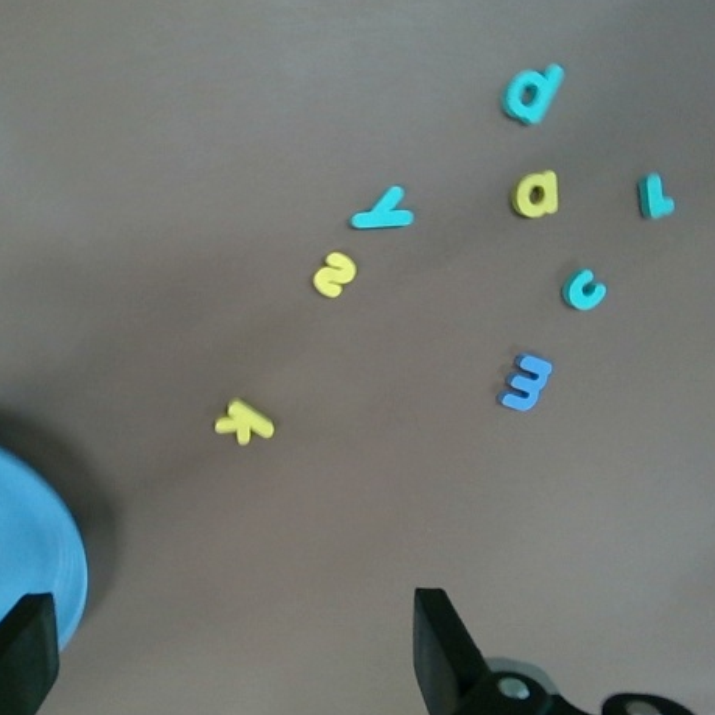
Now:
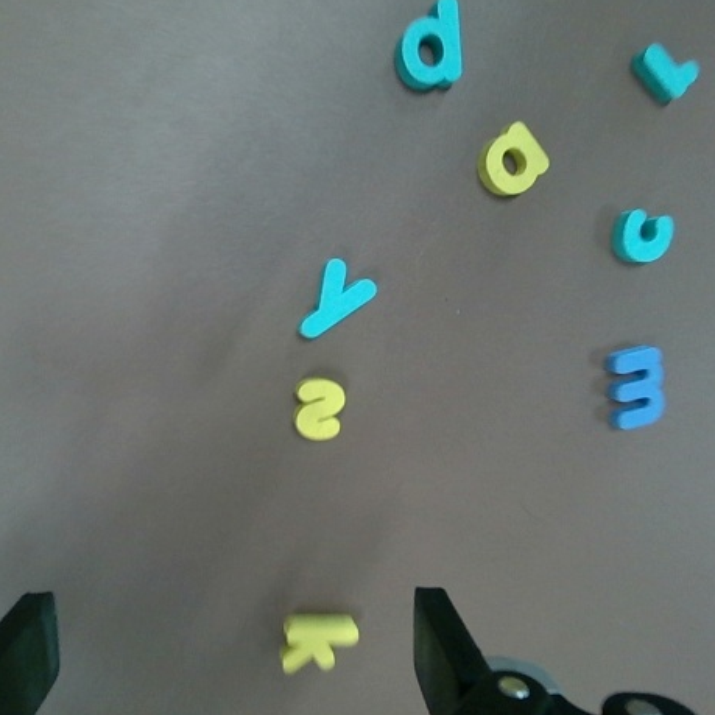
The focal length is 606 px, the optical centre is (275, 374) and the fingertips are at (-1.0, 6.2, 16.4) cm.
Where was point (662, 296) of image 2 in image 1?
[574, 335]
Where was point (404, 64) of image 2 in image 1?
[507, 93]
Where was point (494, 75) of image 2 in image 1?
[556, 135]
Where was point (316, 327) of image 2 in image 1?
[362, 223]
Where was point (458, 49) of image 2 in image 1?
[546, 105]
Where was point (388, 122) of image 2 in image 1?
[479, 123]
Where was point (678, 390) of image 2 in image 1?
[549, 398]
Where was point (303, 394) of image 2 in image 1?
[330, 259]
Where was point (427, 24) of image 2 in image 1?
[536, 77]
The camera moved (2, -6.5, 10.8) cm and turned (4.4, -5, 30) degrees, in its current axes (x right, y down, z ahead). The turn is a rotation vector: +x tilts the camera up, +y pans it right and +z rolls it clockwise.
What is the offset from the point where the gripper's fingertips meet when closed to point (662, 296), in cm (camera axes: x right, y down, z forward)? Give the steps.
In image 1: (574, 335)
Lens distortion: small
Corrected for the turn = (574, 335) rotated by (-4.4, 5, -30) degrees = (586, 216)
Parallax in y = 216 − 296 = -80 px
Pixels from centre = 216 − 374 = -158 px
Depth = (focal length × move down − pixels from centre × move ahead) ÷ parallax = (606 × (-6.5) − (-158) × 10.8) ÷ (-80) = (-3939 − (-1706.4)) ÷ (-80) = -2232.6 ÷ (-80) = 27.9 cm
Right of the camera ≈ 18.0 cm
Down from the camera ≈ -3.6 cm
From the fingertips = (right, down, depth) − fingertips = (18.0, -3.6, 27.9) − (-1.0, 6.2, 16.4) = (19.0, -9.8, 11.5) cm
Between the fingers? no
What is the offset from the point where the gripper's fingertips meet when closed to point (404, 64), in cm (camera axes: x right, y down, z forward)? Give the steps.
In image 1: (507, 93)
Lens distortion: small, but the parallax is too slight for a reliable depth
Estimated depth ≈ 23.1 cm
Right of the camera = (x − centre x) × depth ÷ focal length = (404 − 275) × 23.1 ÷ 606 = 4.9 cm
Down from the camera = (y − centre y) × depth ÷ focal length = (64 − 374) × 23.1 ÷ 606 = -11.8 cm
From the fingertips = (right, down, depth) − fingertips = (4.9, -11.8, 23.1) − (-1.0, 6.2, 16.4) = (5.9, -18.0, 6.7) cm
Between the fingers? no
